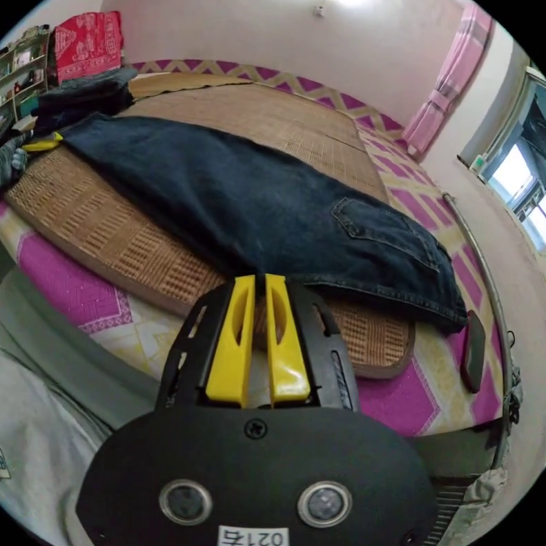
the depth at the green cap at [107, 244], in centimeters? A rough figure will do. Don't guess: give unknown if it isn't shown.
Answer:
unknown
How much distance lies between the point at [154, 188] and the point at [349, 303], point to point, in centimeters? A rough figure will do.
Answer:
29 centimetres
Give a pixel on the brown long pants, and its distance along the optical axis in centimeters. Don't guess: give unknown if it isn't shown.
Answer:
unknown
